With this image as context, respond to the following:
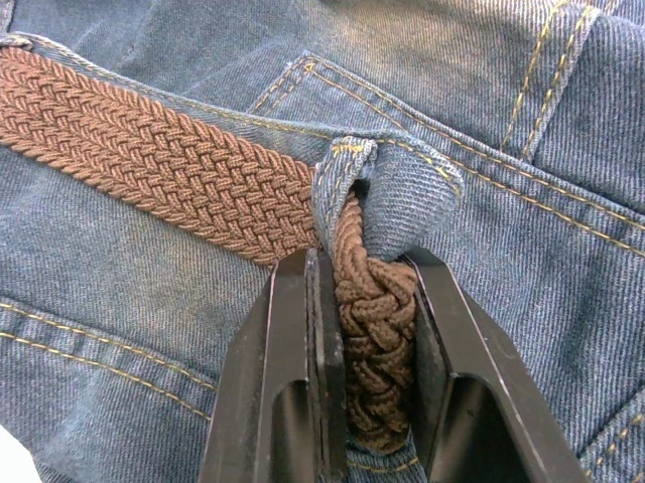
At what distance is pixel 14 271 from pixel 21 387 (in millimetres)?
32

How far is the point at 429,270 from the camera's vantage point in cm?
7.4

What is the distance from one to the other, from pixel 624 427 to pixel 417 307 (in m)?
0.053

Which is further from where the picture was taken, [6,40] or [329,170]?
[6,40]

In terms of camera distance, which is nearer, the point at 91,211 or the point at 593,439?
the point at 593,439

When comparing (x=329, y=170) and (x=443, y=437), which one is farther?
(x=329, y=170)

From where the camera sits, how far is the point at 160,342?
0.098m

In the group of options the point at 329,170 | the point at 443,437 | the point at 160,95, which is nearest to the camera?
the point at 443,437

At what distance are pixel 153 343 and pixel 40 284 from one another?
3.8cm

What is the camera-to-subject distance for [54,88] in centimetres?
11.2

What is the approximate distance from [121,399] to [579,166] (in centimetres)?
12.9

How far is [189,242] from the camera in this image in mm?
108

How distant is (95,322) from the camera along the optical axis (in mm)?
101

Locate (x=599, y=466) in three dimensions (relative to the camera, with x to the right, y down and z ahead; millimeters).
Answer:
(55, 46, 76)

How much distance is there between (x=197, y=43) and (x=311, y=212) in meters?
0.097

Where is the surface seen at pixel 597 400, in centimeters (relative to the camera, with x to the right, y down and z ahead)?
(5.8, 3.4, 8.1)

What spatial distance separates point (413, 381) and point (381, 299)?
16 millimetres

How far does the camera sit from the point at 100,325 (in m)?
0.101

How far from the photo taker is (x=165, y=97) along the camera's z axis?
120 mm

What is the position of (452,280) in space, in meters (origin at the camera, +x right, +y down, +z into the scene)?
(0.023, 0.008, 0.071)

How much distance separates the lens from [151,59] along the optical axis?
14.6 cm

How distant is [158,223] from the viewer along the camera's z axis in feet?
0.361

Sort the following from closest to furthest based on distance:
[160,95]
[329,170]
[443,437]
[443,437] < [329,170] < [160,95]
